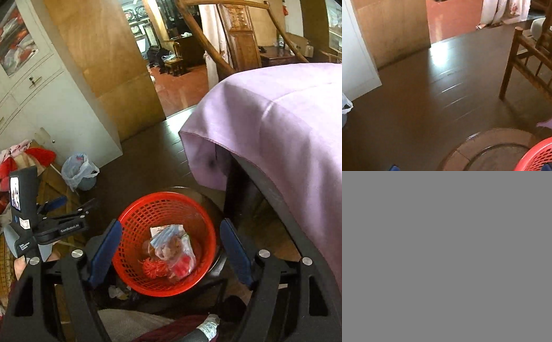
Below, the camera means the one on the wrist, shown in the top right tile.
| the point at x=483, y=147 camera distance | 38.6 cm |
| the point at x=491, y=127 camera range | 84.2 cm |
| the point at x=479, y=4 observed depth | 242.2 cm |
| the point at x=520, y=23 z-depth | 170.7 cm |
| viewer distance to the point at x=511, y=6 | 164.7 cm |
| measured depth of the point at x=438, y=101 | 99.0 cm |
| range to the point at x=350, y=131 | 88.3 cm |
